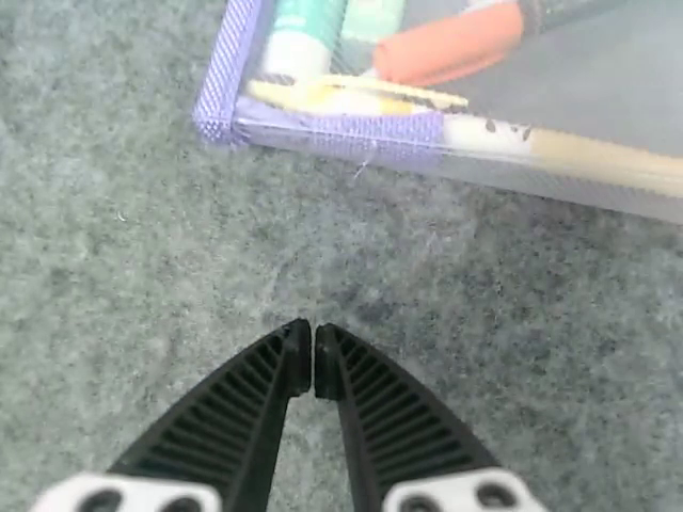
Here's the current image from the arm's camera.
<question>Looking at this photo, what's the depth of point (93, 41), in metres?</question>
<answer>0.164</answer>
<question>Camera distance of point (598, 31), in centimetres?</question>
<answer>16.1</answer>
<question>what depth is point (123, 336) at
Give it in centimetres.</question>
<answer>14.5</answer>
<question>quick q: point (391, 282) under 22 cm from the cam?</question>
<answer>yep</answer>
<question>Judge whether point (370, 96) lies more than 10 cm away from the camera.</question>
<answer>yep</answer>
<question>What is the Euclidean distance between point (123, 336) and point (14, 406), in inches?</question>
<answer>1.5</answer>
